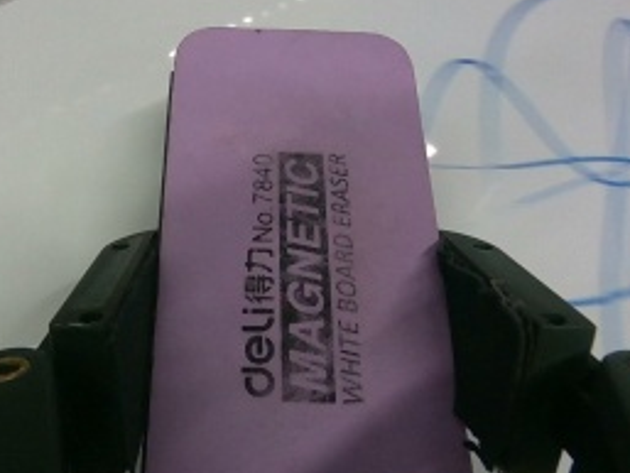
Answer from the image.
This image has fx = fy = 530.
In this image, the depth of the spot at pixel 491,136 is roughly 0.148 m.
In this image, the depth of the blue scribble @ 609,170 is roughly 0.147 m.
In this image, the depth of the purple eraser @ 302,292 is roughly 0.084 m.
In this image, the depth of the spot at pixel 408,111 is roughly 0.102 m.
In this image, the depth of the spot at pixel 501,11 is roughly 0.168 m.
